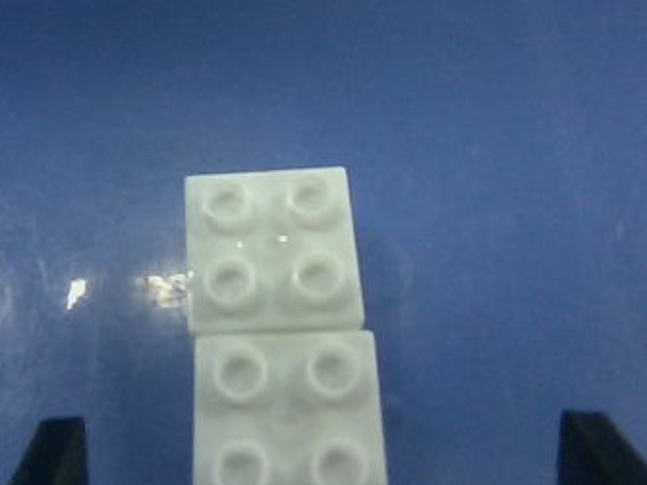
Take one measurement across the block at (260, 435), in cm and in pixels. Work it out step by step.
Actual span ≈ 3.2 cm
Edge pixels: (194, 437), (381, 434)
Span in pixels = sqrt((381 - 194)^2 + (437 - 434)^2) = 187 px
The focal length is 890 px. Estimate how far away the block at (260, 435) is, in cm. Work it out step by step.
Distance from the camera = focal length * actual span / span in pixels = 890 * 3.2 / 187 = 15.2 cm
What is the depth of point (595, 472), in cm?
13.2
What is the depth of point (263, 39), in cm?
21.8
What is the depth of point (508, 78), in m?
0.211
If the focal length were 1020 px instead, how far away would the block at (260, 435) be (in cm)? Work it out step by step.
Distance from the camera = focal length * actual span / span in pixels = 1020 * 3.2 / 187 = 17.5 cm
